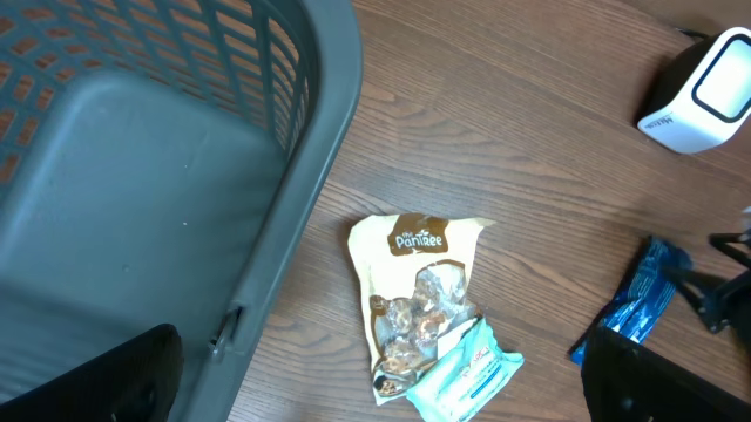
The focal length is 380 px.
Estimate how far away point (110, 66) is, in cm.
36.5
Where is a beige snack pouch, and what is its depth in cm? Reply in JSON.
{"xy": [411, 247], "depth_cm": 40.1}
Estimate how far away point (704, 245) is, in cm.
50.6
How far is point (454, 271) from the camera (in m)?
0.419
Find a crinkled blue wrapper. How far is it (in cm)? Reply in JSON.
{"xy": [637, 305], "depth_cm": 45.8}
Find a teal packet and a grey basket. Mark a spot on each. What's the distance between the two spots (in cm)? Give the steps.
Teal packet: pixel (473, 371), depth ~ 41.0 cm
Grey basket: pixel (178, 100), depth ~ 38.9 cm
Difference across the image ~ 42.1 cm
Depth difference = 41.0 - 38.9 = 2.1 cm
Straight-line distance = sqrt(difference across the image**2 + depth difference**2) = sqrt(42.1**2 + 2.1**2) = 42.2 cm
